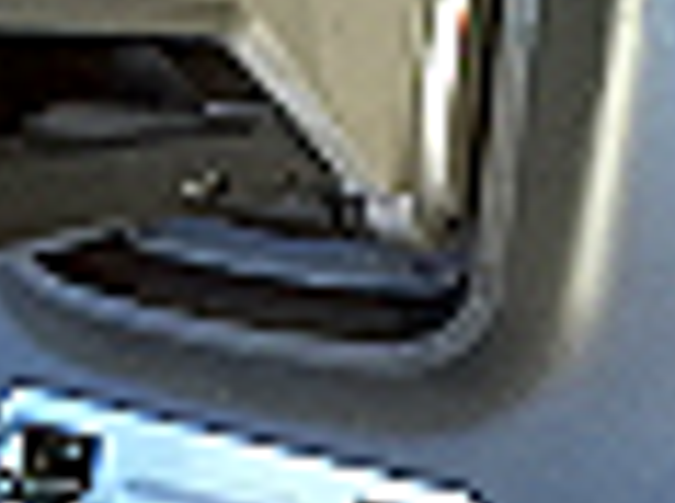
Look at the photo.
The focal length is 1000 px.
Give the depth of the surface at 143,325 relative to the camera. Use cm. approx. 41.4cm
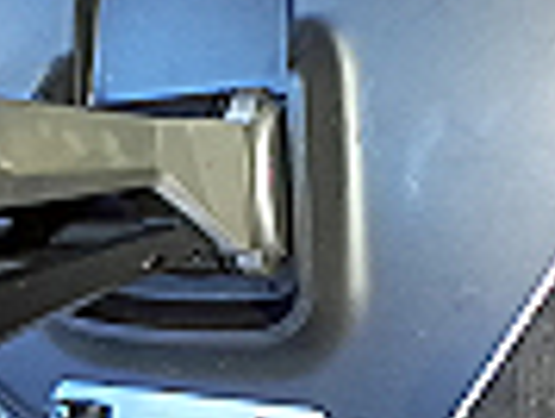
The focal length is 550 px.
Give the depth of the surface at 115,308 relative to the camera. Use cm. approx. 43.5cm
